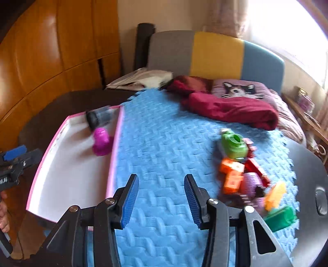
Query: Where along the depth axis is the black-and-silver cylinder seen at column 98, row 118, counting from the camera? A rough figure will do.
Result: Approx. 28 centimetres.
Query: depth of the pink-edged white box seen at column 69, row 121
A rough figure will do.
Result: Approx. 31 centimetres.
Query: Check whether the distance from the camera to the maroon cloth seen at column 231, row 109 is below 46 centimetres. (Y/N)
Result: Y.
